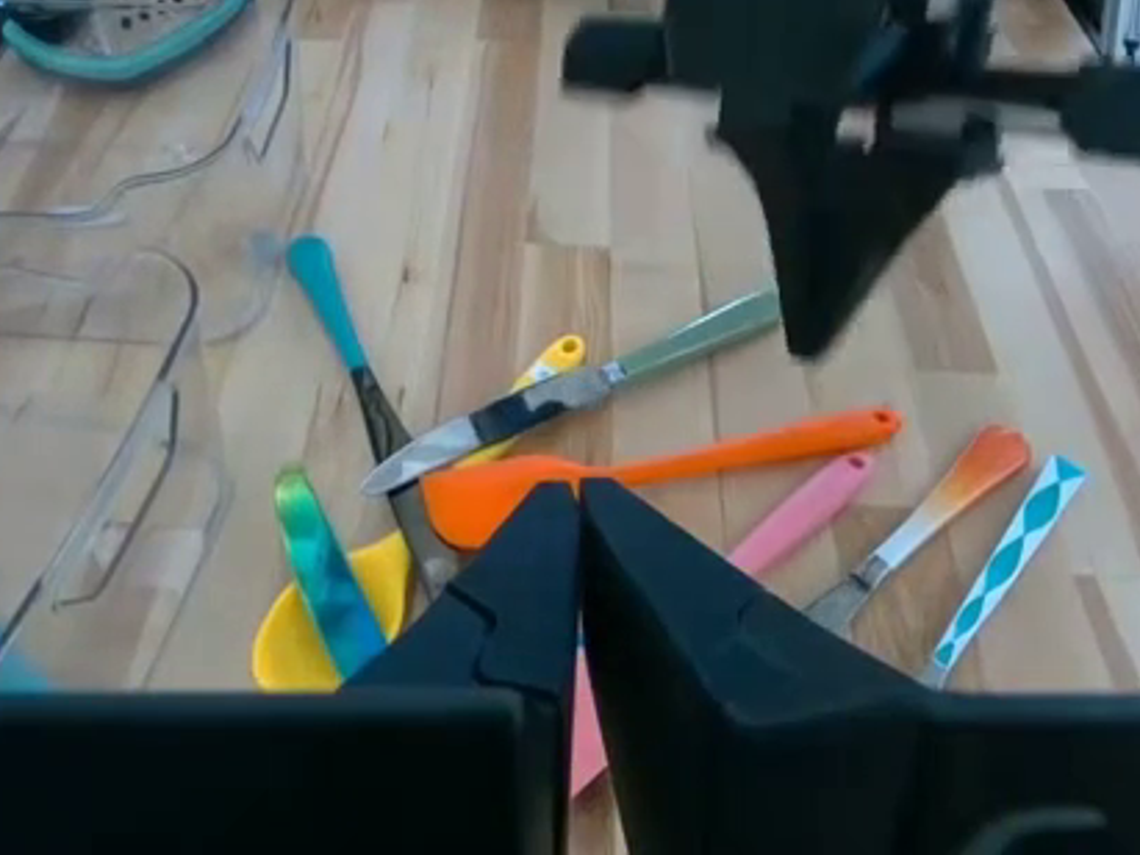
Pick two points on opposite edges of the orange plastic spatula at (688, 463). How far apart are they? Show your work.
Physical span ≈ 20.2 cm
Opposite edges: (430, 515), (900, 421)
Span in the image = √((900 - 430)² + (515 - 421)²) = 479 px
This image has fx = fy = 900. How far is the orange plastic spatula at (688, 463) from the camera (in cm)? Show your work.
Depth = focal length × physical span / span in the image = 900 × 20.2 / 479 = 38.0 cm
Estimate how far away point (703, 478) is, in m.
0.371
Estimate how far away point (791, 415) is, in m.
0.391
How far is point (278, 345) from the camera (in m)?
0.418
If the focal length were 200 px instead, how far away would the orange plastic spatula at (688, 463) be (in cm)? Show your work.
Depth = focal length × physical span / span in the image = 200 × 20.2 / 479 = 8.4 cm
